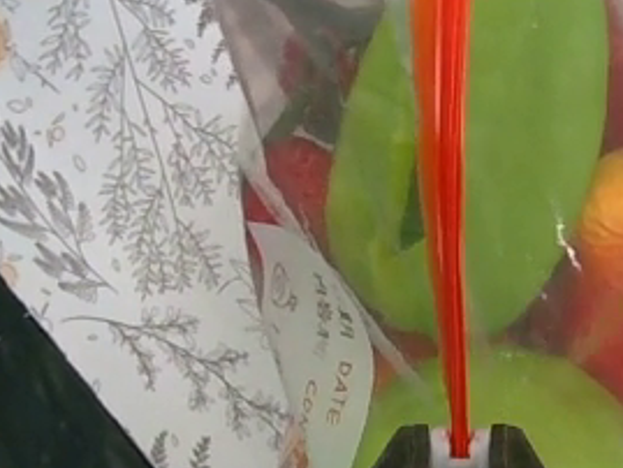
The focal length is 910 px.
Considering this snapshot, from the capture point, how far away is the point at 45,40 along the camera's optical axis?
16.96 inches

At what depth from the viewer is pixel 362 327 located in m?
0.178

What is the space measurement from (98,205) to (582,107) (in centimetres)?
27.9

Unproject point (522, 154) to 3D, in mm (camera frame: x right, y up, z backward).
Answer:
(41, 16, -178)

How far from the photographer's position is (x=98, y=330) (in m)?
0.415

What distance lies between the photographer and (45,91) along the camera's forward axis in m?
0.430

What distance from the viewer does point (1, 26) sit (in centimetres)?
43.9

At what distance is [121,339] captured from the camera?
1.349 ft

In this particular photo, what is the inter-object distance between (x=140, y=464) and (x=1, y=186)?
0.453 ft

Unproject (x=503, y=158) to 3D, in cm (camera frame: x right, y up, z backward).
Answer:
(3.8, 1.5, -17.7)

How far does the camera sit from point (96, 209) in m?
0.418

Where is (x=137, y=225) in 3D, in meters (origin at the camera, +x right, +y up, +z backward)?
(-0.073, 0.003, -0.411)

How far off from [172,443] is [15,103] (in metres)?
0.166

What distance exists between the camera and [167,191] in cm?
40.7

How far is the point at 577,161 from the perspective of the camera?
180mm

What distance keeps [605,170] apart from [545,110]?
0.061 feet

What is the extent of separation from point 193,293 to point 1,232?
9.6 centimetres
